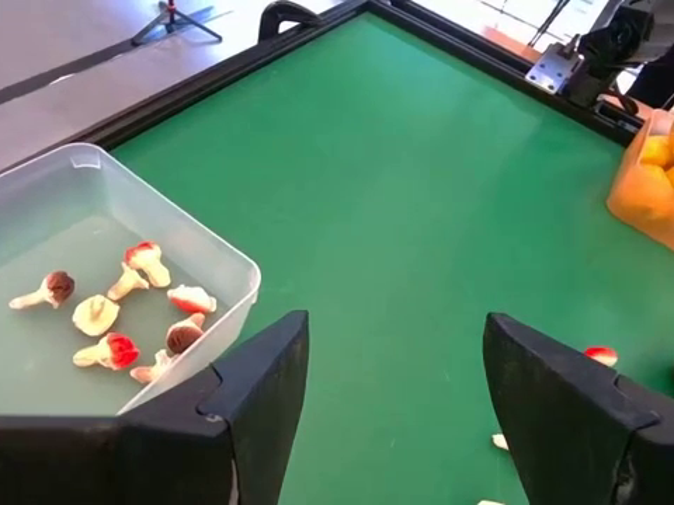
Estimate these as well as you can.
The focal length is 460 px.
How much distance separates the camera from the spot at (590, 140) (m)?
0.650
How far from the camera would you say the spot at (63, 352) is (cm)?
30.4
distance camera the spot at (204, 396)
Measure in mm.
67
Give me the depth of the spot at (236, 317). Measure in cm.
30.4
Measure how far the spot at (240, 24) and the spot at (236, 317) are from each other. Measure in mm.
2280
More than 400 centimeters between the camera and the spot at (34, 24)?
No.
